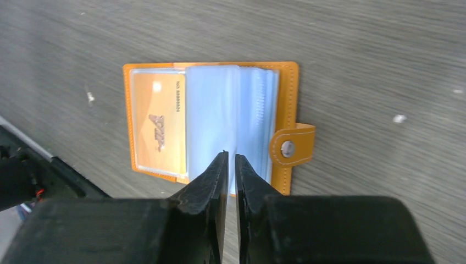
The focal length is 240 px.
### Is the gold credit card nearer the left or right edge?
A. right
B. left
B

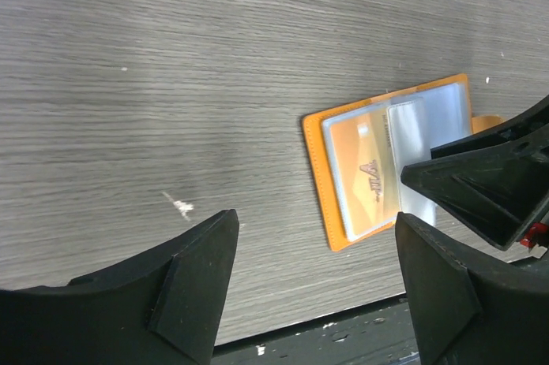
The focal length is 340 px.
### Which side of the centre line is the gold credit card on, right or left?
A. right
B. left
A

